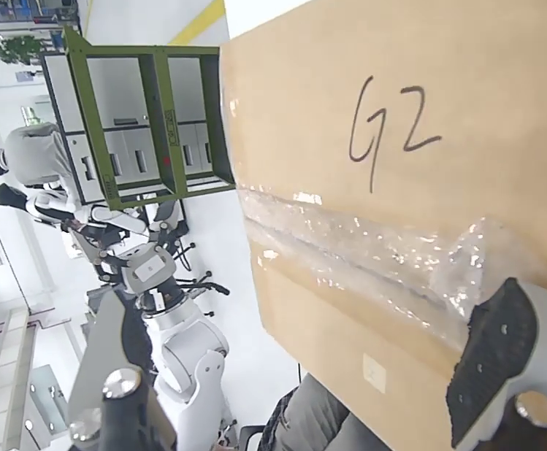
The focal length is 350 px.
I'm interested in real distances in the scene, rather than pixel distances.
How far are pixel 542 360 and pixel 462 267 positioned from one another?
2.37 inches

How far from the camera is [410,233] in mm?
140

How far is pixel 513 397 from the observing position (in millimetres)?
63

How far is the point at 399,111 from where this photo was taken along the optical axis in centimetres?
13.4

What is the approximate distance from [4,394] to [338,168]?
6.948 meters

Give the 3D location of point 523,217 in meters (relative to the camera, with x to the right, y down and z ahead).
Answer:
(0.075, -0.003, 0.099)

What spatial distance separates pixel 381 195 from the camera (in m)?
0.151

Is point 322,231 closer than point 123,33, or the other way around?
point 322,231

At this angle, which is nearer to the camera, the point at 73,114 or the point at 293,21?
the point at 293,21

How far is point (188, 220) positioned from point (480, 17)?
354.7 cm

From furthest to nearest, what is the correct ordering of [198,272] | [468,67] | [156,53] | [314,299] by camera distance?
[198,272]
[156,53]
[314,299]
[468,67]

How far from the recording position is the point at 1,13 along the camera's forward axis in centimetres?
471.1

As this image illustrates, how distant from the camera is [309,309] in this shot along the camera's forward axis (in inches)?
9.41

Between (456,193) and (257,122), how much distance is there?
5.76 inches

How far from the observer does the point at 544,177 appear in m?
0.092

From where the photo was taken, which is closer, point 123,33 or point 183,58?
point 183,58

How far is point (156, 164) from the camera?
203.4 cm

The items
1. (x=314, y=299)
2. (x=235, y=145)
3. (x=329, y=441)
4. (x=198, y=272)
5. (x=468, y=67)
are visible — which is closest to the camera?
(x=468, y=67)

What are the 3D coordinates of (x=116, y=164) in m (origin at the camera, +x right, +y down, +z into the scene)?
(-0.811, -0.303, 1.937)

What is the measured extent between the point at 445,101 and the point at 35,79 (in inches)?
262.86

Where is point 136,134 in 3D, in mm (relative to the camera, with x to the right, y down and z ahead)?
(-704, -453, 1933)

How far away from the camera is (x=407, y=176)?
13.7 centimetres

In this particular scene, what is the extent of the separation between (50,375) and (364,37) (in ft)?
23.071
